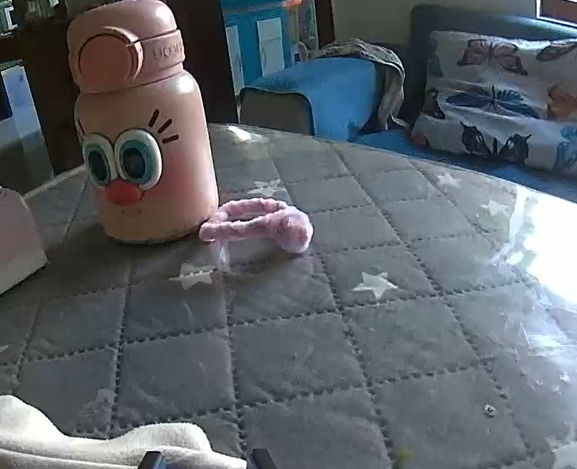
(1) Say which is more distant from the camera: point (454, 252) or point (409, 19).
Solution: Point (409, 19), by depth.
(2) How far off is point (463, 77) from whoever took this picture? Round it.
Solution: Close to 1.5m.
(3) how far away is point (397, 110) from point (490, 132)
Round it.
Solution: Straight line: 0.3m.
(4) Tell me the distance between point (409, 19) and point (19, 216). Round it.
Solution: 1.7m
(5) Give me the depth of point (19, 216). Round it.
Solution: Its depth is about 0.3m.
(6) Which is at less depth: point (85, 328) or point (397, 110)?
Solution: That's point (85, 328).
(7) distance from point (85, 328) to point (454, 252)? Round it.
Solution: I get 0.2m.
